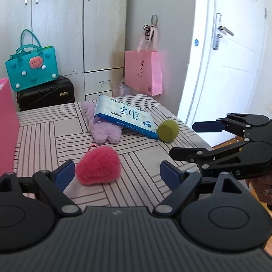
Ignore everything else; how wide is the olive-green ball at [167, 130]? around 4.4 cm
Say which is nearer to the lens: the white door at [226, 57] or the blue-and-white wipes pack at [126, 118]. the blue-and-white wipes pack
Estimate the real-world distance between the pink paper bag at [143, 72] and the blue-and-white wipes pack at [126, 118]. around 72.7 cm
